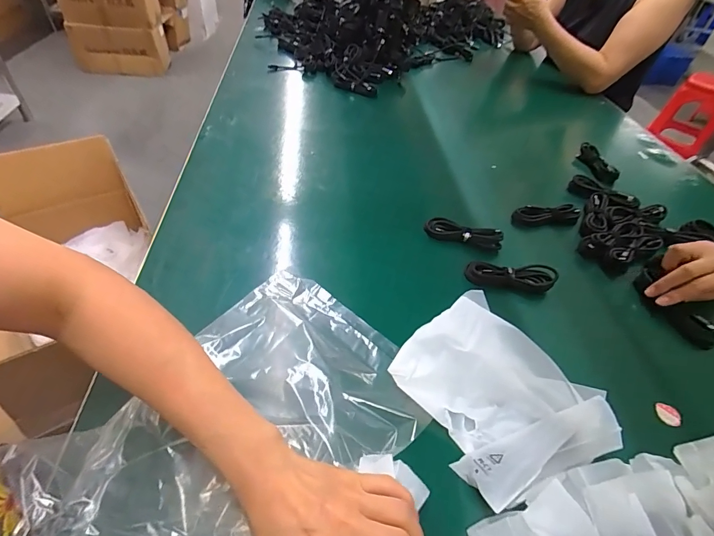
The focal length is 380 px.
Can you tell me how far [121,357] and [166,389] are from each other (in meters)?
0.04

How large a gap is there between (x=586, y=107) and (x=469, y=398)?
3.319 ft

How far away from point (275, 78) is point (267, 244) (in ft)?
2.14

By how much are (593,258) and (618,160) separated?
45.8 cm

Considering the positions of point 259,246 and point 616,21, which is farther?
point 616,21

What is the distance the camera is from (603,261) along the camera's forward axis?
0.58 metres

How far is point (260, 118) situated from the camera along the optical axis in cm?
81.6

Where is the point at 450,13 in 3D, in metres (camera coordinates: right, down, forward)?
(0.330, -0.895, 1.355)

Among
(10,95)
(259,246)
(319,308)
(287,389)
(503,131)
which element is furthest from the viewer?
(10,95)

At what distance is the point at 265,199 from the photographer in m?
0.61

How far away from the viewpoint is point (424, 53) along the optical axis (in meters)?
1.19

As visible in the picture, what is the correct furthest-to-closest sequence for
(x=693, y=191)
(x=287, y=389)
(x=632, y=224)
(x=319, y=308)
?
1. (x=693, y=191)
2. (x=632, y=224)
3. (x=319, y=308)
4. (x=287, y=389)

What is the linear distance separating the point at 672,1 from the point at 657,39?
0.277ft

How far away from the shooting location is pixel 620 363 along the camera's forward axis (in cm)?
48.6

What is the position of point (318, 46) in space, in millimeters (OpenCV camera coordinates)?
(-107, -606, 1057)

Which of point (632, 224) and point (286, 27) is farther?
point (286, 27)

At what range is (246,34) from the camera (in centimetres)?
120.3

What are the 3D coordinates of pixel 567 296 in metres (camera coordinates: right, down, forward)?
(0.335, 0.045, 0.614)

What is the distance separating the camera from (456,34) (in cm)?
131.4

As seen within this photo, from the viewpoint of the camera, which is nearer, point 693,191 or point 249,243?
point 249,243

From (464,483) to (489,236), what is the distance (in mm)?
341

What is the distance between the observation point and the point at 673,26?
101.9cm

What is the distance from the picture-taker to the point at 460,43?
4.140 ft
